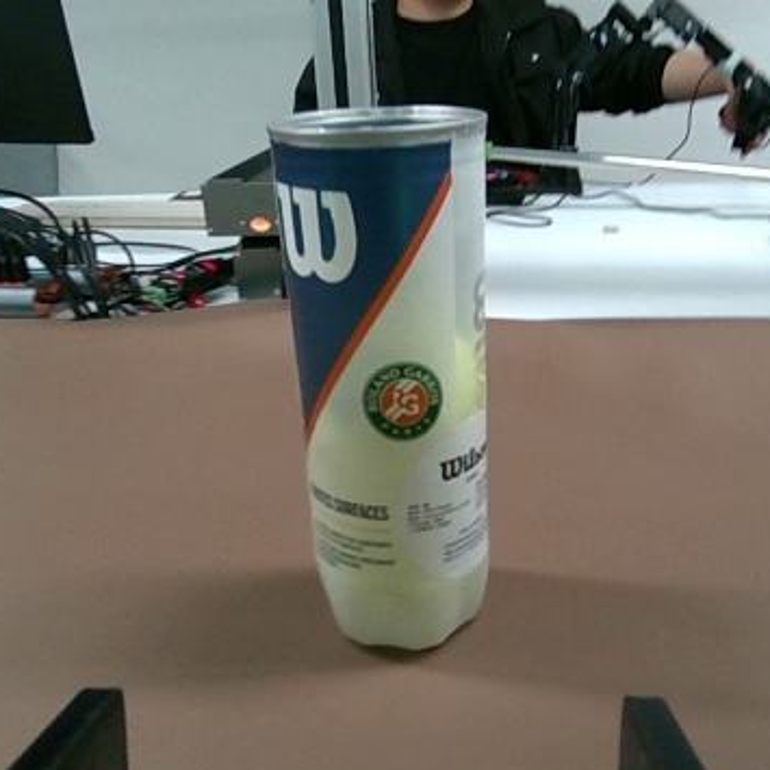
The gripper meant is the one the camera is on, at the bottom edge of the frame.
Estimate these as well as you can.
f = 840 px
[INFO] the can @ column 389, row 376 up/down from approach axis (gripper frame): Up: 7 cm.
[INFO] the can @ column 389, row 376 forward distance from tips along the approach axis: 14 cm.
